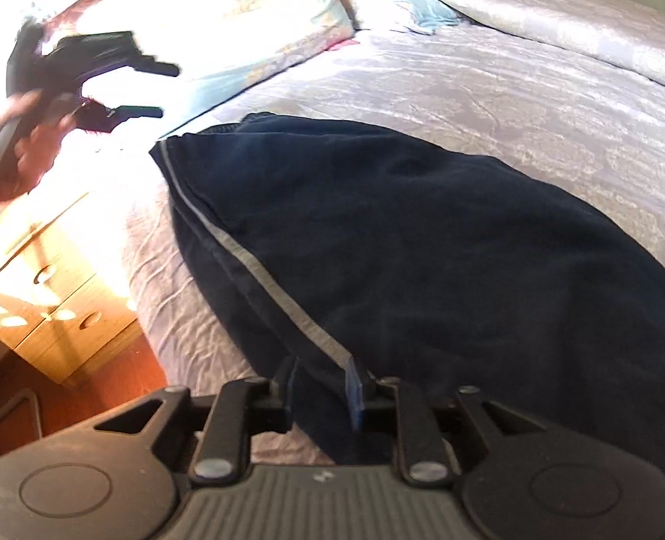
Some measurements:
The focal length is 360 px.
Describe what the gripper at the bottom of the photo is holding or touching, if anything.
The gripper's jaws are apart and at the dark fabric near its grey stripe, but it isn't clear whether they are touching it.
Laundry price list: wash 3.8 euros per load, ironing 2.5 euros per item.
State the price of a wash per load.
3.8 euros
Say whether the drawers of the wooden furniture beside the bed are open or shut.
The drawers are shut.
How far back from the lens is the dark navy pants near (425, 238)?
9.3 in.
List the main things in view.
A dark garment with a grey stripe, a bed with a pale patterned cover, light wooden drawers, a reddish floor, and a second gripper held by a hand are in view.
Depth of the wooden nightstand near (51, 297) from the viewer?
25.3 in.
